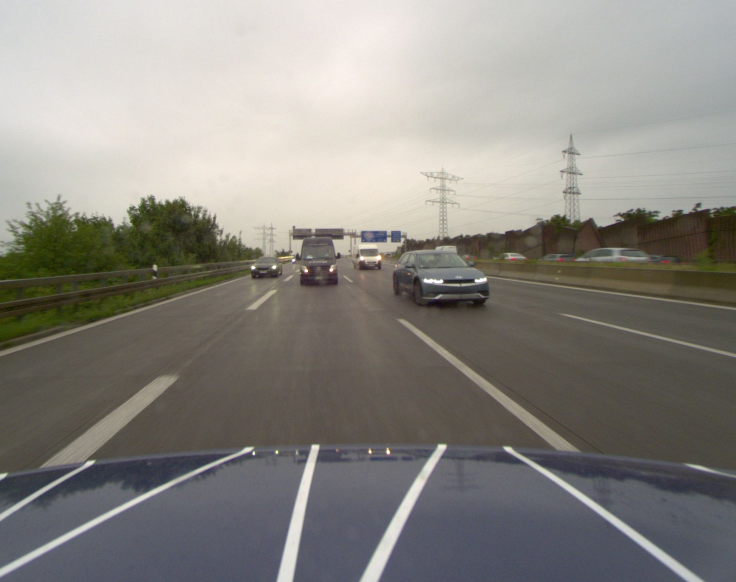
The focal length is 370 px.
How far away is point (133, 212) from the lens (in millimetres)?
30124

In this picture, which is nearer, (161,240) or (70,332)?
(70,332)

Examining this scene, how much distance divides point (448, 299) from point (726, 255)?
106 ft

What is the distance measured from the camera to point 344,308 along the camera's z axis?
37.5 ft

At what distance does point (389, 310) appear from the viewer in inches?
433

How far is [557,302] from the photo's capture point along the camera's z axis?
12.4 m

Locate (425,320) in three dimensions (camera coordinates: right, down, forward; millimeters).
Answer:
(1269, 681, 9410)

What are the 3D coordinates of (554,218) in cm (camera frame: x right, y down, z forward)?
(2780, -1137, 6130)

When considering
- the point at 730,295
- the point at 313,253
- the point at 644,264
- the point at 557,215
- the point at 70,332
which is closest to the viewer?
the point at 70,332

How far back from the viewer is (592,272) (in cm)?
1582

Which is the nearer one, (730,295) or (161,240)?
(730,295)

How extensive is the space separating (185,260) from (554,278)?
2231 centimetres

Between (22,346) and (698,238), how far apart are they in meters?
44.6

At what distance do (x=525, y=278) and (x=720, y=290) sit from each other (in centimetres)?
897

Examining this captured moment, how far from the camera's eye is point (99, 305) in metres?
10.6

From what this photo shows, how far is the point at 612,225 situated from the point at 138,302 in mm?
47606

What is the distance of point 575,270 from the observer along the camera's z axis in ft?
54.8

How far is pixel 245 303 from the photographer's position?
1277 centimetres

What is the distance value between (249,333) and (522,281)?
15603mm

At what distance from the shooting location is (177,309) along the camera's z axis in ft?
37.2

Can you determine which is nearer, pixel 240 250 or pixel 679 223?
pixel 679 223

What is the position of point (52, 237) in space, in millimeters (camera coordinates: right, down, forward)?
(-14606, -2395, 15232)

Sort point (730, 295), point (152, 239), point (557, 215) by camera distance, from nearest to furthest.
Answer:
point (730, 295)
point (152, 239)
point (557, 215)
